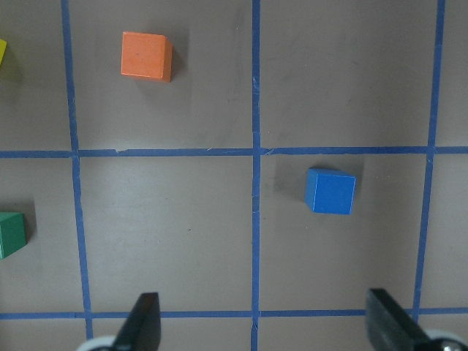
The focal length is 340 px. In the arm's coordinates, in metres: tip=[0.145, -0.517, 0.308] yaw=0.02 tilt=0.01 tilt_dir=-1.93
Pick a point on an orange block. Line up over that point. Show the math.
Orange block: at (147, 53)
Going straight down, the gripper lands at: (245, 194)
Error right in the image ≈ -0.111 m
Error up in the image ≈ 0.178 m
Image right, in the arm's axes = (cos(yaw), sin(yaw)) = (cos(0.02), sin(0.02)) = (1.000, 0.020)
Image up, in the arm's axes = (-sin(yaw), cos(yaw)) = (-0.020, 1.000)
Move = error right × image right + error up × image up = -0.111 × (1.000, 0.020) + 0.178 × (-0.020, 1.000) = (-0.115, 0.176) m
New position = tip + move = (0.145, -0.517) + (-0.115, 0.176) = (0.030, -0.341) m
Distance to move = √((-0.115)² + 0.176²) = 0.210 m
Already lined up (within 0.02 m)? 0.210 ≥ 0.02, so no
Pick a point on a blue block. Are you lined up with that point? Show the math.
Blue block: at (330, 188)
Going straight down, the gripper lands at: (245, 194)
Error right in the image ≈ 0.105 m
Error up in the image ≈ 0.014 m
Image right, in the arm's axes = (cos(yaw), sin(yaw)) = (cos(0.02), sin(0.02)) = (1.000, 0.020)
Image up, in the arm's axes = (-sin(yaw), cos(yaw)) = (-0.020, 1.000)
Move = error right × image right + error up × image up = 0.105 × (1.000, 0.020) + 0.014 × (-0.020, 1.000) = (0.105, 0.016) m
New position = tip + move = (0.145, -0.517) + (0.105, 0.016) = (0.250, -0.501) m
Distance to move = √(0.105² + 0.016²) = 0.106 m
Lined up (within 0.02 m)? 0.106 ≥ 0.02, so no
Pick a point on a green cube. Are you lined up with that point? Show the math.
Green cube: at (12, 221)
Going straight down, the gripper lands at: (245, 194)
Error right in the image ≈ -0.313 m
Error up in the image ≈ -0.025 m
Image right, in the arm's axes = (cos(yaw), sin(yaw)) = (cos(0.02), sin(0.02)) = (1.000, 0.020)
Image up, in the arm's axes = (-sin(yaw), cos(yaw)) = (-0.020, 1.000)
Move = error right × image right + error up × image up = -0.313 × (1.000, 0.020) + (-0.025) × (-0.020, 1.000) = (-0.312, -0.031) m
New position = tip + move = (0.145, -0.517) + (-0.312, -0.031) = (-0.167, -0.548) m
Distance to move = √((-0.312)² + (-0.031)²) = 0.314 m
Lined up (within 0.02 m)? 0.314 ≥ 0.02, so no
